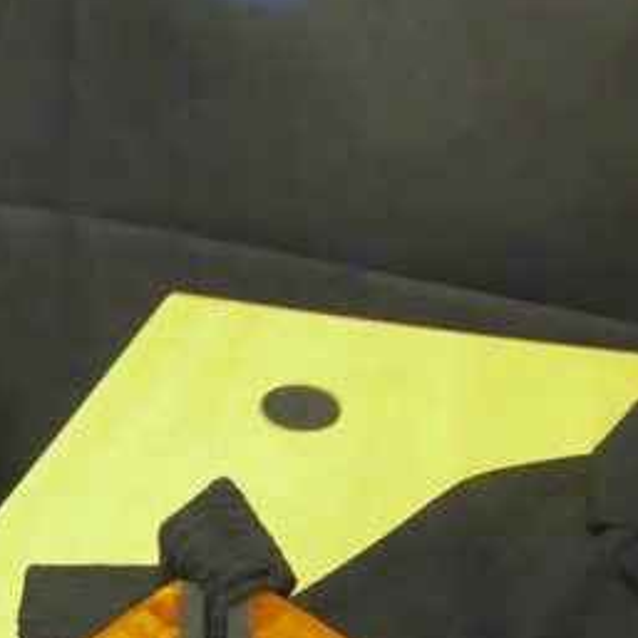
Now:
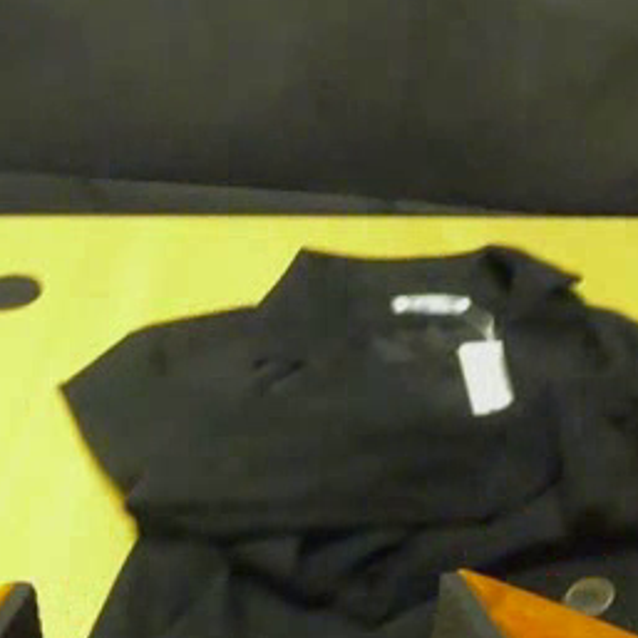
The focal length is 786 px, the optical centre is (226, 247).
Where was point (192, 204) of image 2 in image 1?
[473, 316]
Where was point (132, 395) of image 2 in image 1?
[462, 552]
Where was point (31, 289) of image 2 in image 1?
[327, 406]
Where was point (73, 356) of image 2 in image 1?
[388, 496]
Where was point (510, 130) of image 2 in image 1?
out of view
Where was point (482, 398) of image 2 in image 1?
out of view
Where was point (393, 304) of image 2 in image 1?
out of view
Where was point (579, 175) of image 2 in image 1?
out of view
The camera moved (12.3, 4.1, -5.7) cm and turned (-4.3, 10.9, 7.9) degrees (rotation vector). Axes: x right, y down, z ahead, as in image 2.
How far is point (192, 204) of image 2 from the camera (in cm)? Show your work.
Match in image 1: (473, 316)
Lens distortion: too large to triangulate
Depth by eye ≈ 81.5 cm
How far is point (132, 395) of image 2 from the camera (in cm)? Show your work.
Match in image 1: (462, 552)
Lens distortion: too large to triangulate
Depth by eye ≈ 41.8 cm
